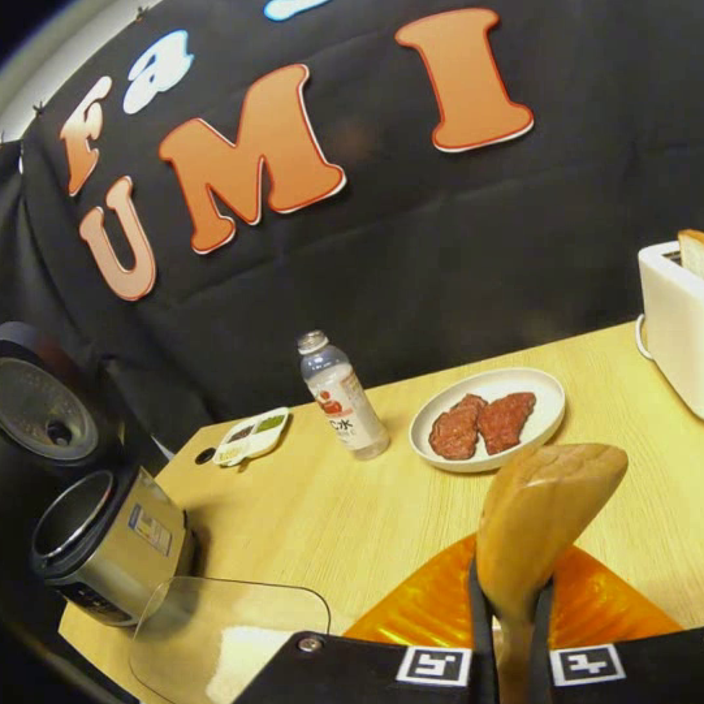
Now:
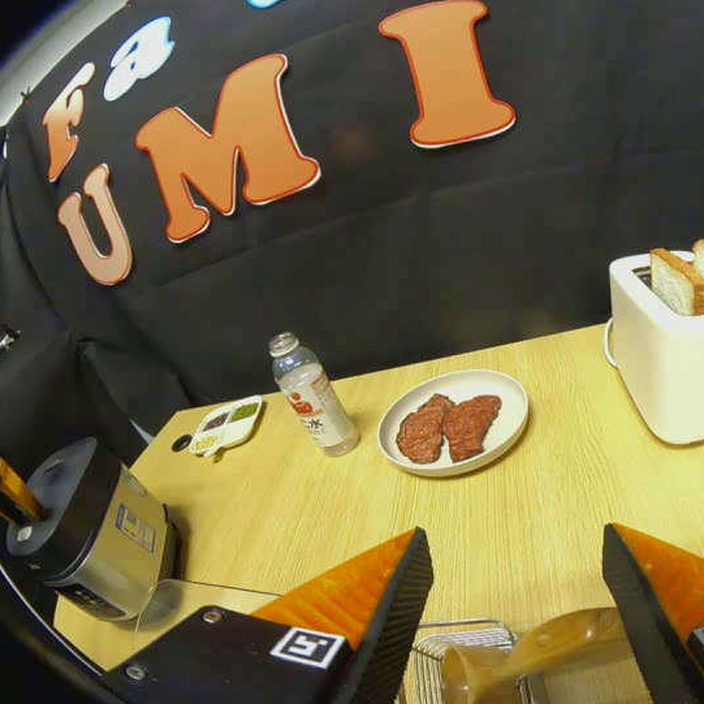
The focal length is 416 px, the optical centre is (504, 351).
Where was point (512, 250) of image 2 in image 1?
[538, 250]
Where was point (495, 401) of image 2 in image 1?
[529, 397]
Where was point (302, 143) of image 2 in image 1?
[326, 151]
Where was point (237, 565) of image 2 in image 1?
[260, 567]
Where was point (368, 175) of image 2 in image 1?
[393, 180]
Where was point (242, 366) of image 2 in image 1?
[267, 379]
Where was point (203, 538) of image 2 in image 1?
[225, 543]
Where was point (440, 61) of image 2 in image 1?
[457, 68]
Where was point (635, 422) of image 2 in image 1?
[676, 408]
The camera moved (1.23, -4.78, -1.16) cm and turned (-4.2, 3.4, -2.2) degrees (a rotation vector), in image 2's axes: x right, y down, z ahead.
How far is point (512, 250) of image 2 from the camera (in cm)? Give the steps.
Match in image 1: (538, 250)
Lens distortion: too large to triangulate
Depth: about 67.7 cm
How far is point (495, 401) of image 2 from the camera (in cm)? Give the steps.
Match in image 1: (529, 397)
Lens distortion: too large to triangulate
Depth: about 55.9 cm
